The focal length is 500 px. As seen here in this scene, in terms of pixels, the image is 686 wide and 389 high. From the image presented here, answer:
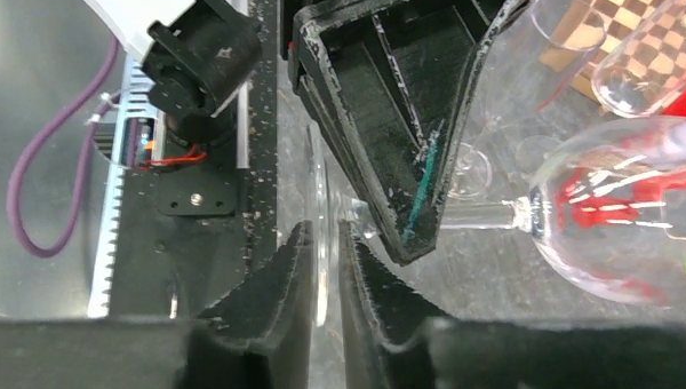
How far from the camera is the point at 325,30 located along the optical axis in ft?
0.505

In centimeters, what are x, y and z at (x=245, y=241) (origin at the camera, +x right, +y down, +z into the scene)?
(-8.9, 4.3, 44.6)

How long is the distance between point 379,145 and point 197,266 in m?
0.309

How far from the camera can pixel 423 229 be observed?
0.163m

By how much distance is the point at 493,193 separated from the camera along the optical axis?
1.668ft

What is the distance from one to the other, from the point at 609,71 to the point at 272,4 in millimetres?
377

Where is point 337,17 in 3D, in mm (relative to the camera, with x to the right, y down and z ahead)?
(-2, -56, 155)

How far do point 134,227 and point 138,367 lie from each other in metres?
0.429

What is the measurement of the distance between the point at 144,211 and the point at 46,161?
10.8 centimetres

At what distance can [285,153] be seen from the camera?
49.3cm

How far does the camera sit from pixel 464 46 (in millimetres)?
174

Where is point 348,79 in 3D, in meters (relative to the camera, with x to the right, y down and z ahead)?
(0.002, -0.038, 0.163)

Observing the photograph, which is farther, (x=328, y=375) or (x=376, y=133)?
(x=328, y=375)

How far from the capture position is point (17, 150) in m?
0.450

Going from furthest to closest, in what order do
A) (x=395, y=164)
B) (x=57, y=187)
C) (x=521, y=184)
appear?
(x=521, y=184), (x=57, y=187), (x=395, y=164)

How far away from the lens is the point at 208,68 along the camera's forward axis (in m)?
0.359

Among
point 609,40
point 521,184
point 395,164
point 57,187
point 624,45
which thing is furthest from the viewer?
point 609,40

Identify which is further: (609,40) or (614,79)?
(609,40)

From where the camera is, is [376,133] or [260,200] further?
[260,200]

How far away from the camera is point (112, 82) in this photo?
497mm

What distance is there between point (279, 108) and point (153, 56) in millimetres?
176

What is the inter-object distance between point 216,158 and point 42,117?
0.578ft

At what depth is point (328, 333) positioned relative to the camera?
42.2cm
